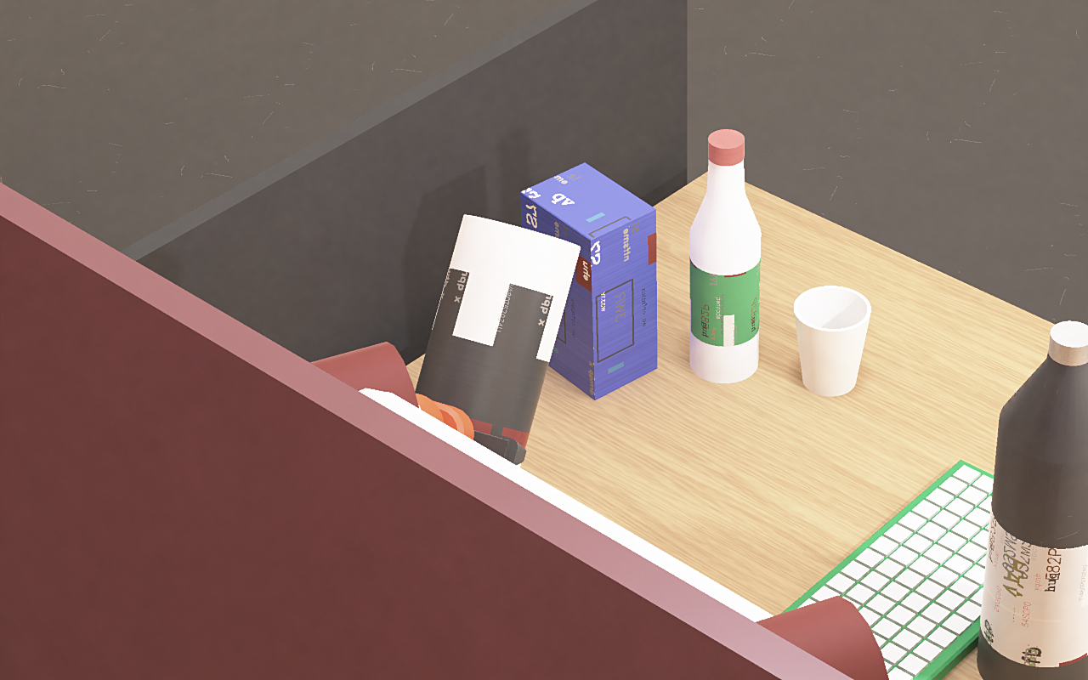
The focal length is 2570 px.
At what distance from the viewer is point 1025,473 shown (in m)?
1.781

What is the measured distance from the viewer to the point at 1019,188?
3584 millimetres

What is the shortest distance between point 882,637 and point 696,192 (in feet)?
2.124

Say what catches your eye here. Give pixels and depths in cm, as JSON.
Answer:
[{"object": "cup", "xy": [830, 337], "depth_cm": 215.7}]

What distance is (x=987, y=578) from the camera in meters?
1.876

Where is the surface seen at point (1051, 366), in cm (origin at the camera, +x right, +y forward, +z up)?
(34.8, 175.7, -1.8)

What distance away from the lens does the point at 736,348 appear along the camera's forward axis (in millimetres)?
2204

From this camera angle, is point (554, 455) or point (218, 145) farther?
point (218, 145)

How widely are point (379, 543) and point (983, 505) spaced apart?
0.901 meters

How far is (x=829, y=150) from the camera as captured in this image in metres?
3.678

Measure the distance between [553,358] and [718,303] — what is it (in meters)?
0.161

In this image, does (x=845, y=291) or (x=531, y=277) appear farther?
(x=845, y=291)

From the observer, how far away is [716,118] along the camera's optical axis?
3758 millimetres

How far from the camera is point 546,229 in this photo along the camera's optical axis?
216.2 centimetres

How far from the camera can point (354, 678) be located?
135.4cm

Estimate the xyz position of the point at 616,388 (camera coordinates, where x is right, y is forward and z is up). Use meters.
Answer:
(0.063, 2.221, -0.042)

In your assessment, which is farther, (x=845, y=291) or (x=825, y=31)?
(x=825, y=31)

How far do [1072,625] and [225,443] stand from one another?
0.771 meters
